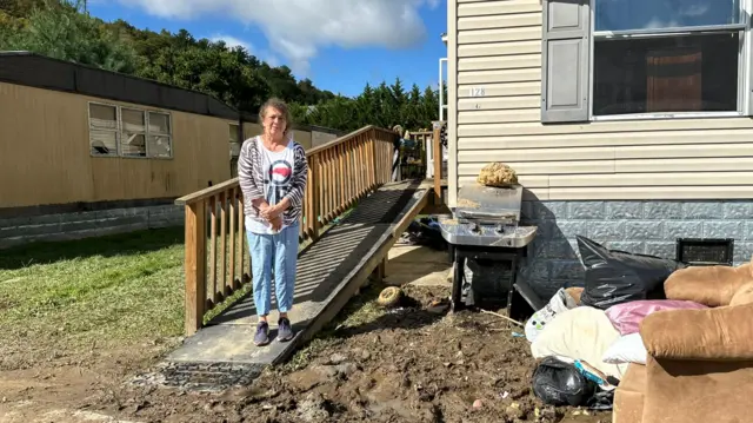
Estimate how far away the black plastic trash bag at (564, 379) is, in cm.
291.6
